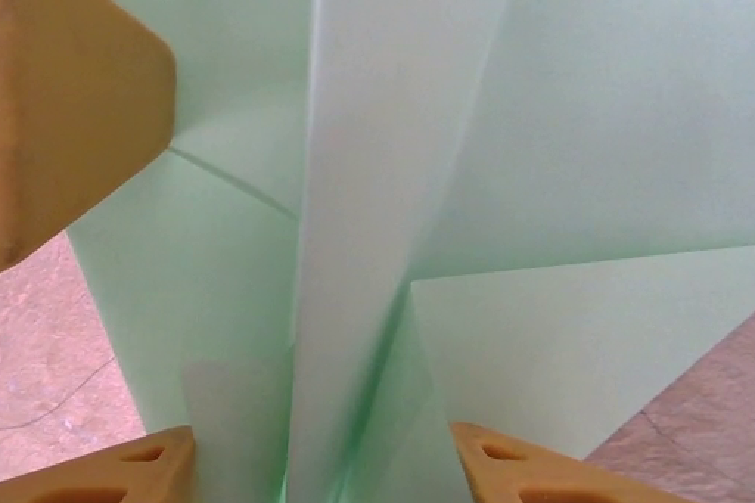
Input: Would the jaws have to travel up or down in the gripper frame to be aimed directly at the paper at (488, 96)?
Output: Up.
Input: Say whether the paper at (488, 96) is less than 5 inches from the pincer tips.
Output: Yes.
